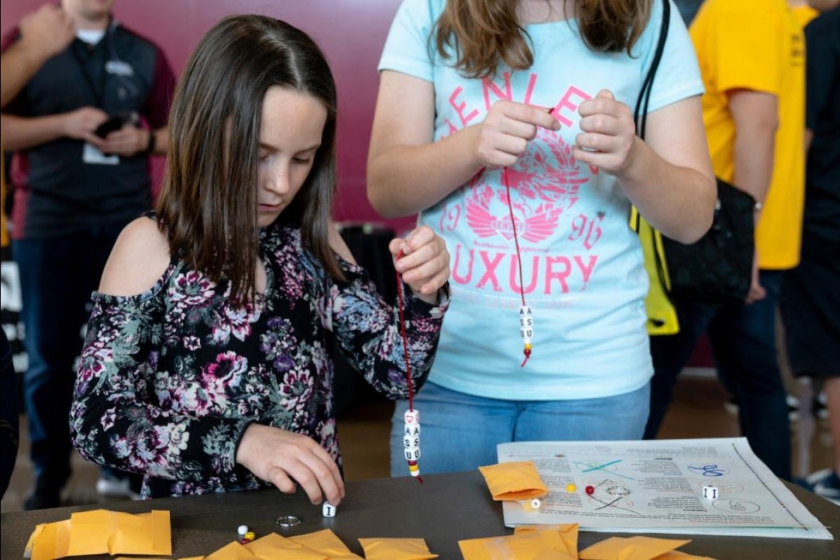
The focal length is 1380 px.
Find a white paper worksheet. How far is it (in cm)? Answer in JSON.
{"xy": [662, 488], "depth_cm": 122.9}
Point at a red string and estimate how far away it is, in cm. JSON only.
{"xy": [404, 344], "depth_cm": 130.7}
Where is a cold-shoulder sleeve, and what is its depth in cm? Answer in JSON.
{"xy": [135, 404], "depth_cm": 122.4}
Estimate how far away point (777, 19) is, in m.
1.911
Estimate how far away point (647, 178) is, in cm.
130.5
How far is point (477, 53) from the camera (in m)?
1.351
